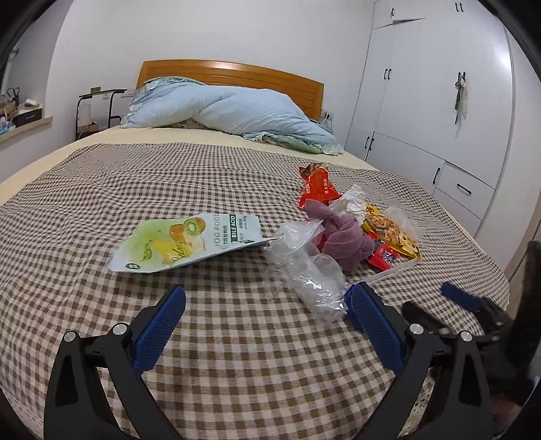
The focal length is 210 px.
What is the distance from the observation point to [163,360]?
0.114m

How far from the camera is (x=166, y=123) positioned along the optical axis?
110.8 cm

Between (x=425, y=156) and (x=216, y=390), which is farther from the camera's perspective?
(x=425, y=156)

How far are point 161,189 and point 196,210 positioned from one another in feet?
0.326

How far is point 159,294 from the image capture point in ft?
0.536

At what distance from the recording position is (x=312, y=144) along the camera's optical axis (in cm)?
106.5

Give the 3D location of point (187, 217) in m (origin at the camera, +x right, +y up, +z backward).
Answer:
(-0.115, 0.015, -0.285)

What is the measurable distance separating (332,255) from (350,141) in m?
2.194

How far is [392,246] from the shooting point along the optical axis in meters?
0.336

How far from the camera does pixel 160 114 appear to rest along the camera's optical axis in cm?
106.1

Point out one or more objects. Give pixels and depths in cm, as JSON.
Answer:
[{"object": "wooden headboard", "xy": [237, 73], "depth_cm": 147.8}, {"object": "yellow snack bag", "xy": [389, 230], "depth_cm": 35.4}, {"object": "green-white food pouch", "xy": [189, 242], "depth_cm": 23.6}, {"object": "blue duvet", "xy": [230, 115], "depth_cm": 105.2}, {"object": "red wrapper", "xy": [318, 186], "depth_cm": 39.6}, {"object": "checked bedspread", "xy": [101, 190], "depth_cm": 29.8}]

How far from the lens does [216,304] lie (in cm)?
17.2

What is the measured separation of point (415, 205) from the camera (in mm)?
649

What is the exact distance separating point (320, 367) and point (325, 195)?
31.3cm

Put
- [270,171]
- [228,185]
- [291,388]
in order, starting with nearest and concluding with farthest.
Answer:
[291,388] → [228,185] → [270,171]

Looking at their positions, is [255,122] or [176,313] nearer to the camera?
[176,313]

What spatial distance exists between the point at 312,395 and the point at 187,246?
0.197 m

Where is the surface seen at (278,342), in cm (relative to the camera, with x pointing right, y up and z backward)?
(0.9, -9.4, -15.1)
